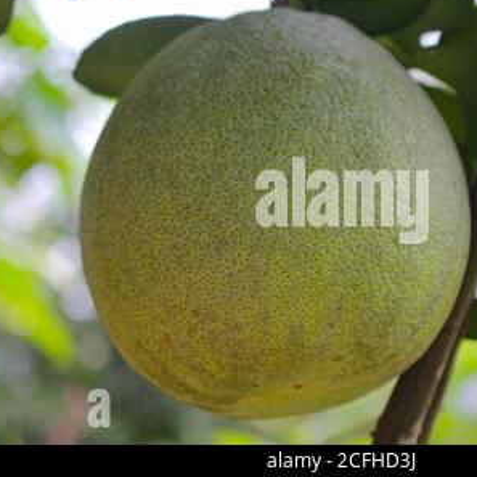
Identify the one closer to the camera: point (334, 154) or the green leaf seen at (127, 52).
Point (334, 154).
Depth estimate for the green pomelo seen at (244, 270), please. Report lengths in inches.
24 in.
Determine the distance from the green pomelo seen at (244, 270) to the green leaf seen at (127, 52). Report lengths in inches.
7 in.
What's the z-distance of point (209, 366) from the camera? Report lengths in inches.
25 in.
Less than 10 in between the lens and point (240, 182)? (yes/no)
No.
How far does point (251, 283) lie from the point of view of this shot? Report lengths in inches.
24 in.
